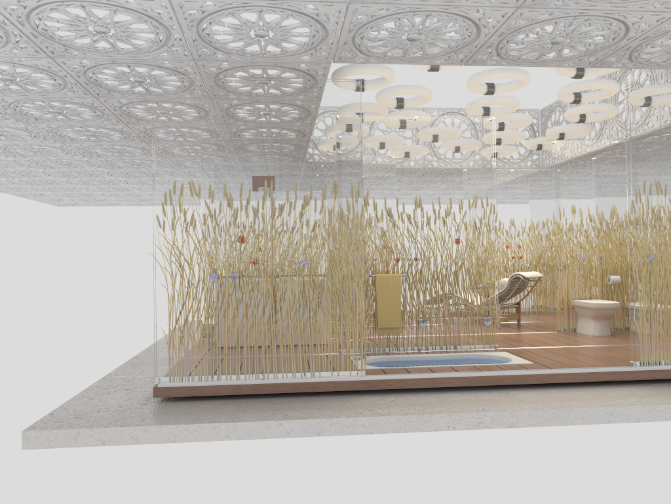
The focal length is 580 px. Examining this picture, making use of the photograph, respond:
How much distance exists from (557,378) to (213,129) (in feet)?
12.4

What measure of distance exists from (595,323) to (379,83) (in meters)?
4.12

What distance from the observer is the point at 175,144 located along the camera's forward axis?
495 cm

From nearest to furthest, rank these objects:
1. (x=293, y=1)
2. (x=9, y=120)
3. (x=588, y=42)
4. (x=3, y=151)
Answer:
1. (x=293, y=1)
2. (x=588, y=42)
3. (x=9, y=120)
4. (x=3, y=151)

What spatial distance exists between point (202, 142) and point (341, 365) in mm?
2268

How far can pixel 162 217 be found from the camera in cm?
493

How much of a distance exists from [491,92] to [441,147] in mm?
1145

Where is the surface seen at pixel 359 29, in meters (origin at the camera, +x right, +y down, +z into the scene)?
(0.18, -1.71, 4.47)

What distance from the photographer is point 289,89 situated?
199 inches

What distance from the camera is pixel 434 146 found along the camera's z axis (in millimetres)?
6454

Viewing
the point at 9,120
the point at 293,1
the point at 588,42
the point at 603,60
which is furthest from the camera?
the point at 9,120

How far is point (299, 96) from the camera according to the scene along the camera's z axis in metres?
5.06

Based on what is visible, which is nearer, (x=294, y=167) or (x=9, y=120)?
(x=294, y=167)

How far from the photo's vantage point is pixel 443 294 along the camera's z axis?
644cm

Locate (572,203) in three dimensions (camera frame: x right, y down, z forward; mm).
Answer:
(3225, -665, 7912)

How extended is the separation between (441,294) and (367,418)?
2.38m

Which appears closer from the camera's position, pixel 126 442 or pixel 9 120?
pixel 126 442

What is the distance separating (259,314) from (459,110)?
8148 millimetres

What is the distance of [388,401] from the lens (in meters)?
4.87

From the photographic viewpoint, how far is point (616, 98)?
920 cm

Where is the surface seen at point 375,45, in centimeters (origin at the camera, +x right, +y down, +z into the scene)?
(33, -171, 481)

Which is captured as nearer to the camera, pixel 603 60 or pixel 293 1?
pixel 293 1

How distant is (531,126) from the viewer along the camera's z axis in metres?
11.9
